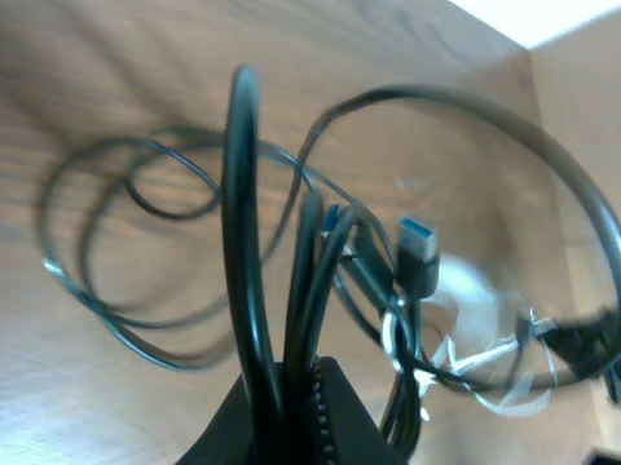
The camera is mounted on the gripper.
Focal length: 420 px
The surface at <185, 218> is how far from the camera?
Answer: about 30.7 centimeters
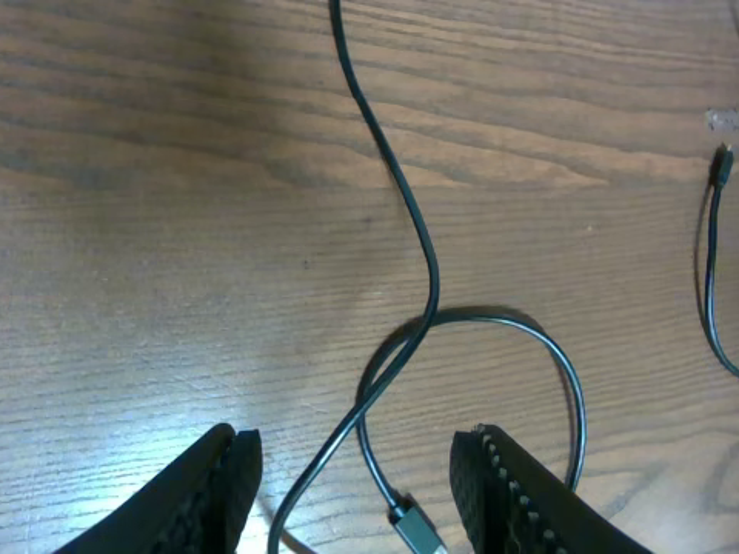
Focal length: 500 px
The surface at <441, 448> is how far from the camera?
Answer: about 25.7 centimeters
